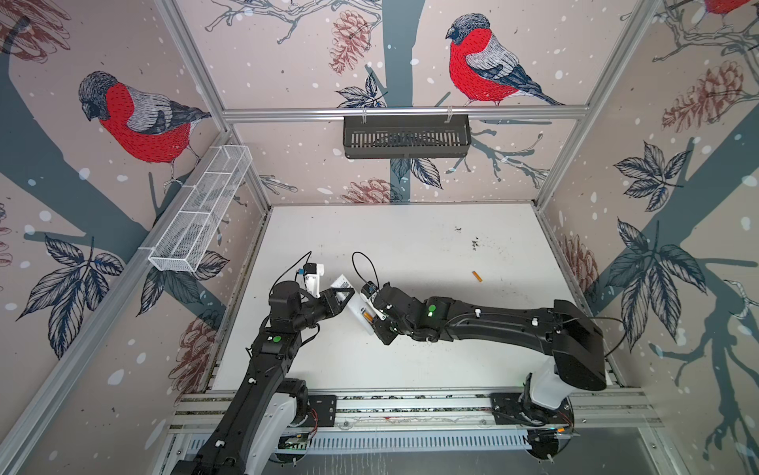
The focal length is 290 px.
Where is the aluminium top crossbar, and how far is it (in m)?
(445, 113), 0.942 m
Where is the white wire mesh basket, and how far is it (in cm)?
(203, 202), 82.7 cm
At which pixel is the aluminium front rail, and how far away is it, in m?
(401, 409), 0.759 m
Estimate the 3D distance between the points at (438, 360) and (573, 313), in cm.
47.6
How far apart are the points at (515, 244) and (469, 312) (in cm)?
66.3
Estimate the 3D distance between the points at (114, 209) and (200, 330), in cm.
43.2
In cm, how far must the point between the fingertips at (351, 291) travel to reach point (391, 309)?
23.0
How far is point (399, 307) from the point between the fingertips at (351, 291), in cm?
23.6
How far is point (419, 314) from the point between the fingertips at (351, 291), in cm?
24.5
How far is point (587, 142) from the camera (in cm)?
100.0
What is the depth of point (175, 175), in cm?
78.8
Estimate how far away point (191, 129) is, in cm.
86.0
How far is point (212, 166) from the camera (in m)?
0.87
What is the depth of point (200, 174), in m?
0.83
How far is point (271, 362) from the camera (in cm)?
54.6
